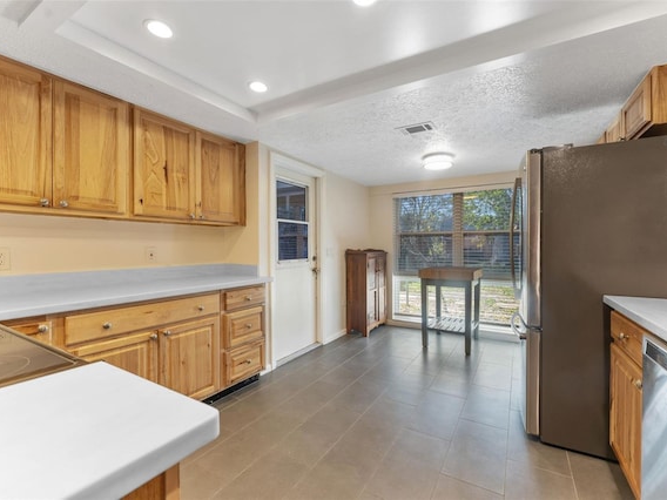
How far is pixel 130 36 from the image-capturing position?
5.55ft

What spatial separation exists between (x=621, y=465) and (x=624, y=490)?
0.38 feet

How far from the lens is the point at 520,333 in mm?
2135

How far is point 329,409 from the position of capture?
2.39m

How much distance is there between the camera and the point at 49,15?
1.45 metres

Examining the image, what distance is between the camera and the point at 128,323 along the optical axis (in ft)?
6.49

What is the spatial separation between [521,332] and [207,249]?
9.01 feet

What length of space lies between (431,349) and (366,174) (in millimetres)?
2367

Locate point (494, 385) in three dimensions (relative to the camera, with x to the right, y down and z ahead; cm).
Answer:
(142, 119, 272)

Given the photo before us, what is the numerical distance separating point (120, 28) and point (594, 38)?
2338mm

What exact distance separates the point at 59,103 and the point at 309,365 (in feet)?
9.19

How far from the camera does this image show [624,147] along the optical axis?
1.69m

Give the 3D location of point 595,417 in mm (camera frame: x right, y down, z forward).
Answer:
(1528, 972, 1783)

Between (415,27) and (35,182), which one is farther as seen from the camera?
(35,182)

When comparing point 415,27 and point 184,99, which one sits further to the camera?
point 184,99

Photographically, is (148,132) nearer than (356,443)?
No

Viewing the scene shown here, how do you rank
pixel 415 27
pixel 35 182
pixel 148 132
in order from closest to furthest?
pixel 415 27 < pixel 35 182 < pixel 148 132

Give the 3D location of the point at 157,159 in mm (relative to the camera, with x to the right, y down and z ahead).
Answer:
(-1315, -686, 2436)

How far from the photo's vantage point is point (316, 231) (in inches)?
155

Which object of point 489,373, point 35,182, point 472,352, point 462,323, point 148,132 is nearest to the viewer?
point 35,182

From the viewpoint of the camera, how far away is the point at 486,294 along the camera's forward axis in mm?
4315

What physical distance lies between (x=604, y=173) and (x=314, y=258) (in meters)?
2.86

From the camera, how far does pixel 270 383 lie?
287 centimetres
